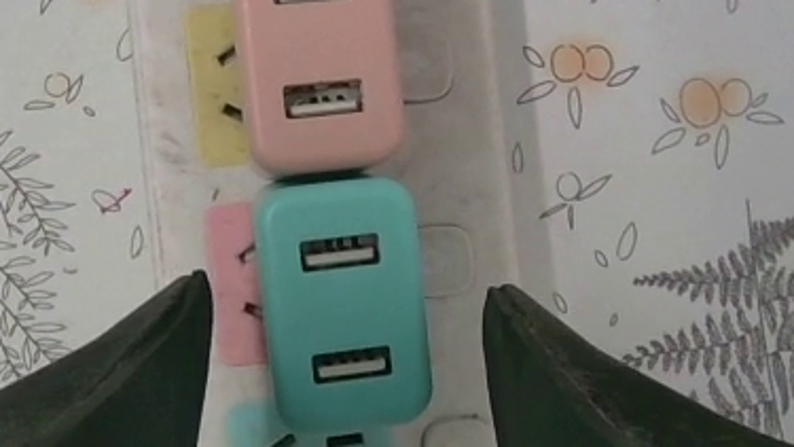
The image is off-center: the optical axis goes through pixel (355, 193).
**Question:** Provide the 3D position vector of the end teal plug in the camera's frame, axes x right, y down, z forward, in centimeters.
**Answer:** (-0.2, 1.7, 13.1)

